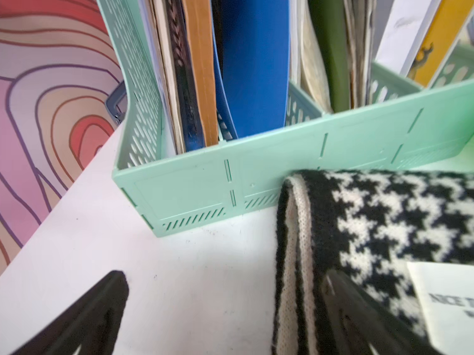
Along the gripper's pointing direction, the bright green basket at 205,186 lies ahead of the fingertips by 0.085 metres.
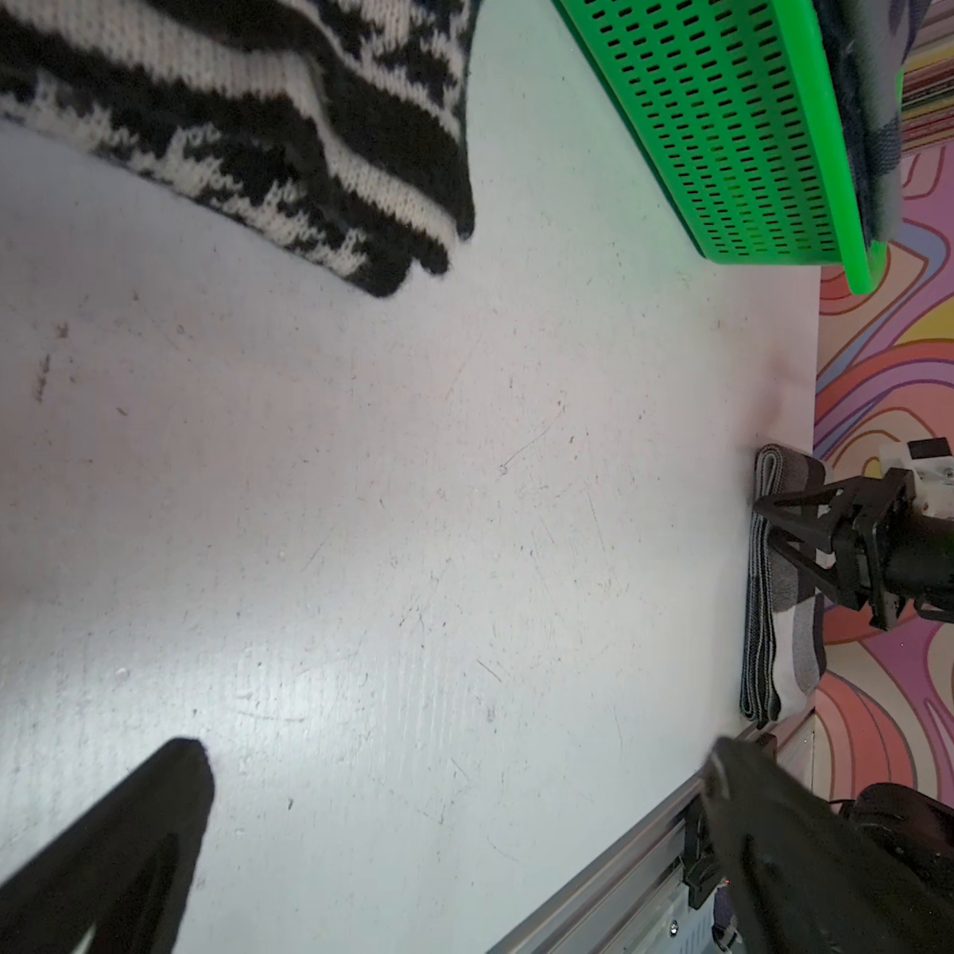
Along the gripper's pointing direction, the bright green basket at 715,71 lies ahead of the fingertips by 0.229 metres.
